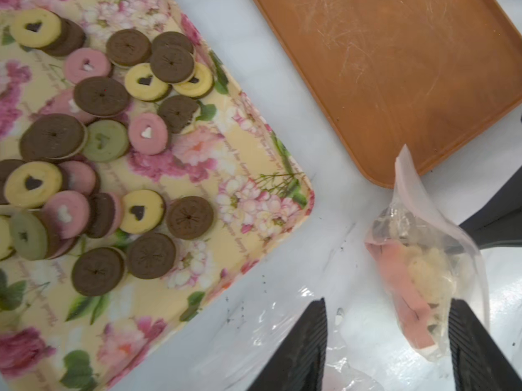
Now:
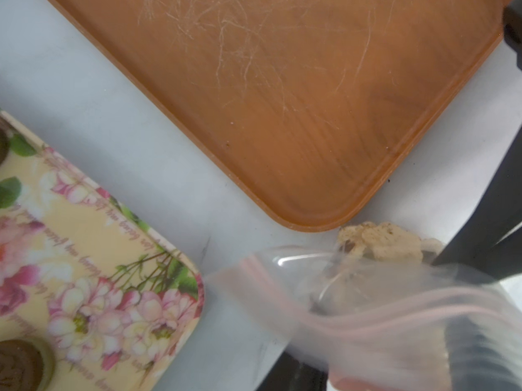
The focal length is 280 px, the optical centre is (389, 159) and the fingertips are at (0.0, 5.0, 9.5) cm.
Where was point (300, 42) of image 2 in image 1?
[394, 68]
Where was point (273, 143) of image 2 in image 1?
[366, 126]
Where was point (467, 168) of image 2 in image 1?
[478, 188]
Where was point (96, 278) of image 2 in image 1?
[247, 177]
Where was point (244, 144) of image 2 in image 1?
[348, 122]
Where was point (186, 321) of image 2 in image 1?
[296, 218]
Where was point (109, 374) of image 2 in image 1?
[244, 236]
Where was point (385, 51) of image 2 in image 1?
[446, 88]
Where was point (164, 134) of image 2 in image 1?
[301, 103]
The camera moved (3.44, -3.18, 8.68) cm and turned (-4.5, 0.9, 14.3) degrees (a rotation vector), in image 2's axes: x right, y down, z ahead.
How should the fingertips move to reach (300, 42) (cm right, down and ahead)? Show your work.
Same point in image 1: (394, 68)
Lens distortion: small
Without the rotation = (394, 68) rotated by (4.5, -0.9, -14.3) degrees = (364, 45)
Parallax in x = 364 - 300 = 64 px
Pixels from centre = 364 - 389 = -25 px
Depth = (focal length * move right - pixels from centre * move ahead) / parallax = (280 * 3.44 - (-25) * 8.68) / 64 = (963.2 - (-217)) / 64 = 1180.2 / 64 = 18.4 cm
Right of the camera ~ -5.9 cm
Down from the camera ~ -7.2 cm
Offset = (right, down, depth) - fingertips = (-5.9, -7.2, 18.4) - (0.0, 5.0, 9.5) = (-5.9, -12.2, 8.9) cm
If I closed now, would that point be between the fingertips? no
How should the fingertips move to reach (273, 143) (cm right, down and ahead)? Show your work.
Same point in image 1: (366, 126)
Lens distortion: small
Without the rotation = (366, 126) rotated by (4.5, -0.9, -14.3) degrees = (351, 111)
Parallax in x = 351 - 273 = 78 px
Pixels from centre = 351 - 389 = -38 px
Depth = (focal length * move right - pixels from centre * move ahead) / parallax = (280 * 3.44 - (-38) * 8.68) / 78 = (963.2 - (-329.84)) / 78 = 1293.04 / 78 = 16.6 cm
Right of the camera = (x - centre x) * depth / focal length = (273 - 389) * 16.6 / 280 = -6.9 cm
Down from the camera = (y - centre y) * depth / focal length = (143 - 159) * 16.6 / 280 = -0.9 cm
Offset = (right, down, depth) - fingertips = (-6.9, -0.9, 16.6) - (0.0, 5.0, 9.5) = (-6.9, -5.9, 7.1) cm
If I closed now, would that point be between the fingertips? no
